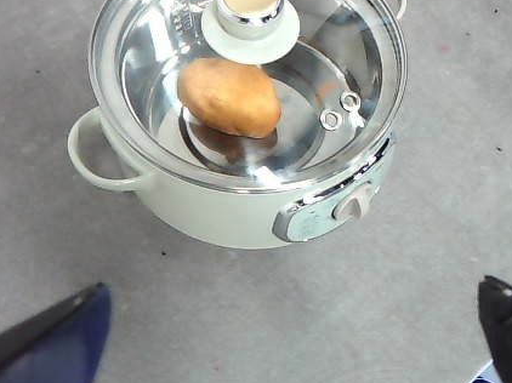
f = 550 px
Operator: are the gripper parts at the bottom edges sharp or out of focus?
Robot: out of focus
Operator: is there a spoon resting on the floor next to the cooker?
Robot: no, there's no spoon
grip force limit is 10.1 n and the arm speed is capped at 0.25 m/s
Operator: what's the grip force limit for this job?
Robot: the grip force limit is 10.1 n.
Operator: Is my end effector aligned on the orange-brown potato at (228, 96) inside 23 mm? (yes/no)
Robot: No.
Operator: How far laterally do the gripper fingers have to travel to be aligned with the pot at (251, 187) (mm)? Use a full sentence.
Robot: The left/right gap between the gripper fingers and the pot at (251, 187) measures 30 mm to the left.
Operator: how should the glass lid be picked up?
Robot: grip it by the round knob on top and lift it straight up gently.
